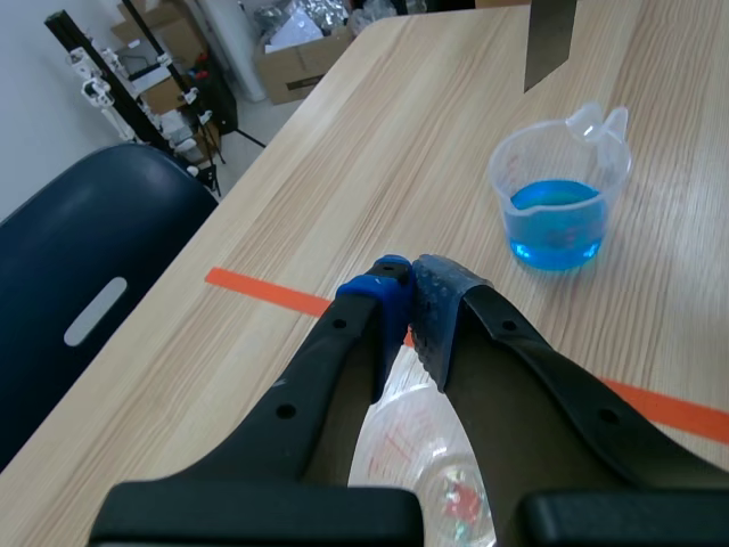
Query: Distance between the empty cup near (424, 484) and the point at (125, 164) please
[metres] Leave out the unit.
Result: 0.554
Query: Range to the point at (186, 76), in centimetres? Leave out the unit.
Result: 202.4
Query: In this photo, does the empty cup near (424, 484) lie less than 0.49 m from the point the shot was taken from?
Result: yes
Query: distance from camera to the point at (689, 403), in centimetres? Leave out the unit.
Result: 27.6
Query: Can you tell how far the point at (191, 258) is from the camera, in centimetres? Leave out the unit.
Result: 50.8
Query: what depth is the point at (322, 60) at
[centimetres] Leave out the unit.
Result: 206.1
